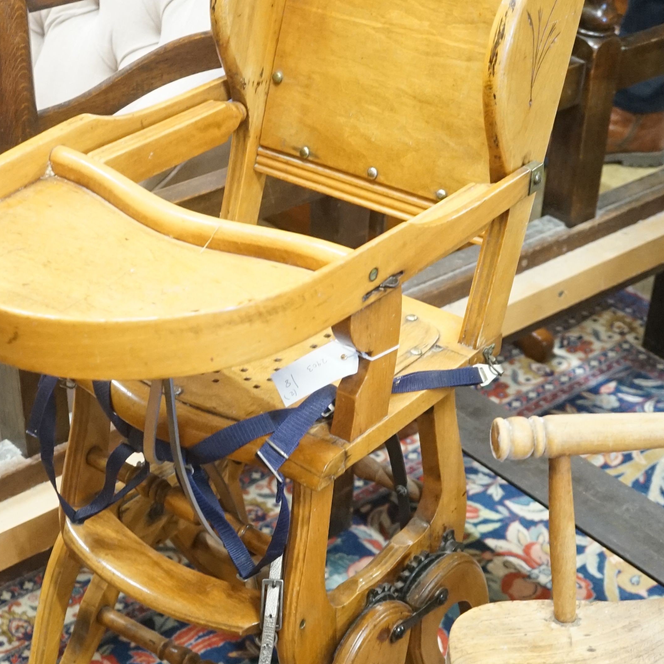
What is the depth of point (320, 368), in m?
1.19
